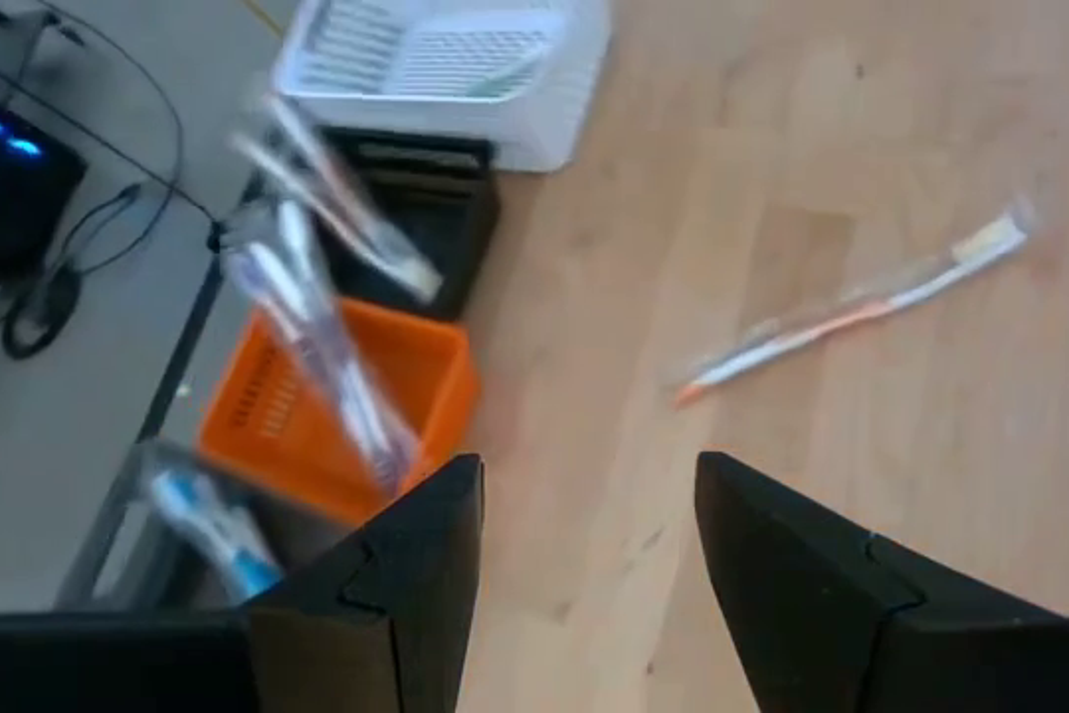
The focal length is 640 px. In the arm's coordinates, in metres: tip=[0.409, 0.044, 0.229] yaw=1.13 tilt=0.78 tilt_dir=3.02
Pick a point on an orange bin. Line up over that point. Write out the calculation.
Orange bin: at (272, 434)
Going straight down, the gripper lands at: (693, 569)
Offset right in the image ≈ -0.259 m
Offset up in the image ≈ 0.090 m
Image right, in the arm's axes = (cos(yaw), sin(yaw)) = (cos(1.13), sin(1.13)) = (0.427, 0.904)
Image up, in the arm's axes = (-sin(yaw), cos(yaw)) = (-0.904, 0.427)
Move = offset right × image right + offset up × image up = -0.259 × (0.427, 0.904) + 0.090 × (-0.904, 0.427) = (-0.192, -0.196) m
Goal = tip + move = (0.409, 0.044) + (-0.192, -0.196) = (0.217, -0.152) m
Length of the move = √((-0.192)² + (-0.196)²) = 0.274 m
Lined up before moving (within 0.02 m)? 0.274 ≥ 0.02, so no
